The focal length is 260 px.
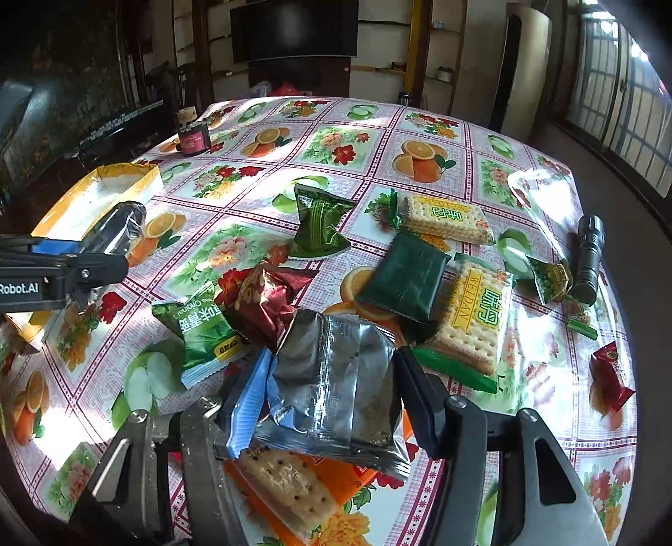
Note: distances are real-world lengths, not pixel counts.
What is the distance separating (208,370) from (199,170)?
0.318 m

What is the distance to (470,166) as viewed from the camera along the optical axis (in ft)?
0.938

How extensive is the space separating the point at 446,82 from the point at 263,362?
227.1cm

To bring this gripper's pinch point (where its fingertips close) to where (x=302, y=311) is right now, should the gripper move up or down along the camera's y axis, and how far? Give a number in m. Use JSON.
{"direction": "up", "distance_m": 0.023}

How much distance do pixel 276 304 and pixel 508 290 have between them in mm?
169

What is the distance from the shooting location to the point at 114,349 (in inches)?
5.66

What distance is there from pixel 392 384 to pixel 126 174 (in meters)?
0.461

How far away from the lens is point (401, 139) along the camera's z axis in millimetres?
320

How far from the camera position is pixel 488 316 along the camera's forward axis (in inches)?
5.96

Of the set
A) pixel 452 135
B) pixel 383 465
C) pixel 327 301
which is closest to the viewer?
pixel 383 465

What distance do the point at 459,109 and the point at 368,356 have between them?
219.4 cm

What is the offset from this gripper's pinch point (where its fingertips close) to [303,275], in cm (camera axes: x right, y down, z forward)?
(-2.0, -4.2, 3.6)

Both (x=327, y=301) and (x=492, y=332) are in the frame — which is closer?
(x=492, y=332)

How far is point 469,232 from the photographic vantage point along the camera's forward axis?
21.7 cm

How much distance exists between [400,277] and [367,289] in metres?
0.026

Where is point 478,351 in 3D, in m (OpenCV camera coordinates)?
(0.088, 0.041, 0.136)

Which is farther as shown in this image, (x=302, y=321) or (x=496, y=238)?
(x=496, y=238)

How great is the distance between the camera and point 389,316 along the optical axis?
6.90 inches

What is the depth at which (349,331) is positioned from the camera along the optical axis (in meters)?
0.117

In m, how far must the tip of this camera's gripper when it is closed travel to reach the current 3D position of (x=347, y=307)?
0.055

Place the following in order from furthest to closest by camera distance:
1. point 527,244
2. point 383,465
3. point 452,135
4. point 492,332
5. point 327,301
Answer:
point 452,135 → point 527,244 → point 327,301 → point 492,332 → point 383,465

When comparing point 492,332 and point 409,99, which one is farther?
point 409,99

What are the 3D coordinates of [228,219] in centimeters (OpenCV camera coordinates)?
(-10.5, -6.5, 24.0)

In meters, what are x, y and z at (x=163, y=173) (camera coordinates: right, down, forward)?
(-0.279, -0.182, 0.332)

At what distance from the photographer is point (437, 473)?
0.107m

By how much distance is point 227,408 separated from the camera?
72mm

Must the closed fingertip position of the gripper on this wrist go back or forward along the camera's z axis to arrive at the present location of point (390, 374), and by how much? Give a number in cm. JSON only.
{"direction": "back", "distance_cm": 2.5}
